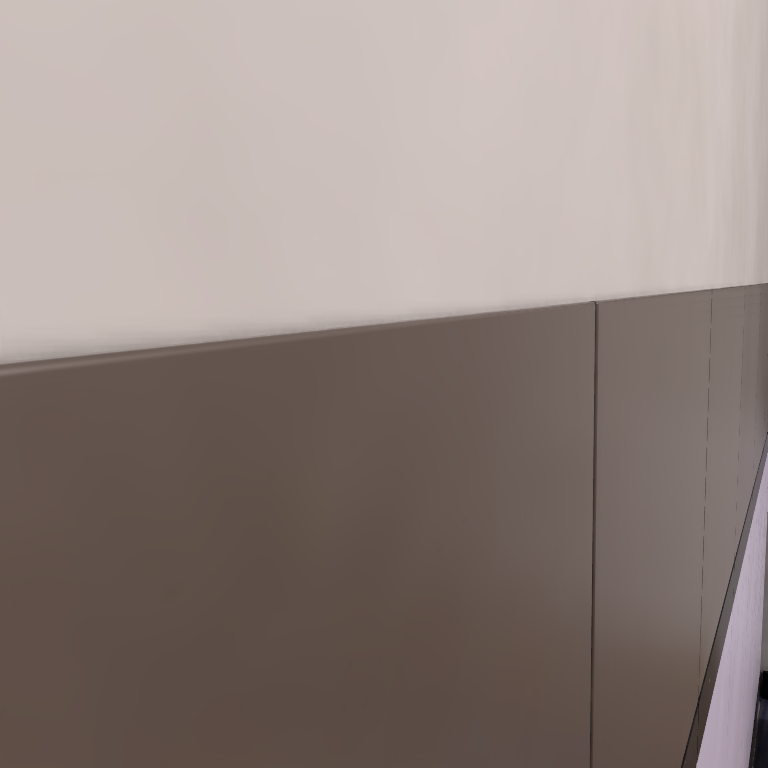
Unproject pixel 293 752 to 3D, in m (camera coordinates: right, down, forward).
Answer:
(-0.014, 0.055, 0.105)

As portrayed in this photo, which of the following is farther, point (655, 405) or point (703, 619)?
point (703, 619)

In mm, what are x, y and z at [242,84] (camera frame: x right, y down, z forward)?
(-19, -40, 94)

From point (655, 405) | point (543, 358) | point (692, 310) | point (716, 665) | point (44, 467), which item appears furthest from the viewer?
point (716, 665)

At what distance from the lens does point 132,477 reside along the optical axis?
0.077 m

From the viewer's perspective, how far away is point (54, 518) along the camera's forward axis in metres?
0.069

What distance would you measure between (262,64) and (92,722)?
0.085 metres

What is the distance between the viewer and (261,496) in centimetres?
9.6

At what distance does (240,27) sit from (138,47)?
0.019 m

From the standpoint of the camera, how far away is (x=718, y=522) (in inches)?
26.56

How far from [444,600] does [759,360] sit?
120.9cm

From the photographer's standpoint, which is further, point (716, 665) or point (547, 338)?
point (716, 665)

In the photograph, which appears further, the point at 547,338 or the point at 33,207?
the point at 547,338

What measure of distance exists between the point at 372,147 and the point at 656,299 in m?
0.260

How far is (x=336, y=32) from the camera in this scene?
0.111 meters

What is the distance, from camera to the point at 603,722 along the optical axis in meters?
0.284

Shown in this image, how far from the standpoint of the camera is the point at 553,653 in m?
0.219

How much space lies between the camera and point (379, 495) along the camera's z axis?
0.405 feet

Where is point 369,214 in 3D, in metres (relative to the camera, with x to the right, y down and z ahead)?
(-0.003, -0.030, 0.122)

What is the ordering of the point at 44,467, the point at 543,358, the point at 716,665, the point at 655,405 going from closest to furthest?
the point at 44,467
the point at 543,358
the point at 655,405
the point at 716,665

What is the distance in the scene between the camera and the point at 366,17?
119 mm

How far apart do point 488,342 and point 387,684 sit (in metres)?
0.077

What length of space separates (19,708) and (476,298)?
0.403ft
